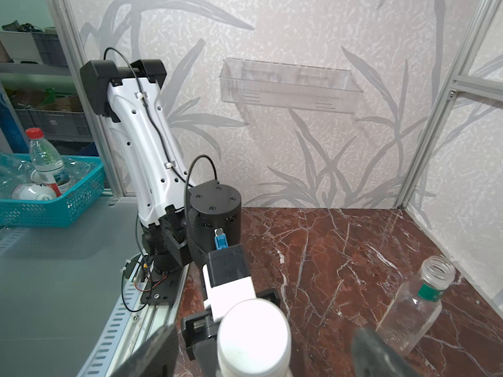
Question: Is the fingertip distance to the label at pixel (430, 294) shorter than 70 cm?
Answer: Yes

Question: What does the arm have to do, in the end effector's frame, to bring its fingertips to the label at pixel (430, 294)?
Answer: 25.4 cm right; 18.2 cm down; 19.6 cm forward

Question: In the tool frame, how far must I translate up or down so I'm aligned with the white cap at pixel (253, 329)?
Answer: 2.3 cm down

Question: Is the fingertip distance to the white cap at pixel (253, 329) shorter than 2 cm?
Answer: No

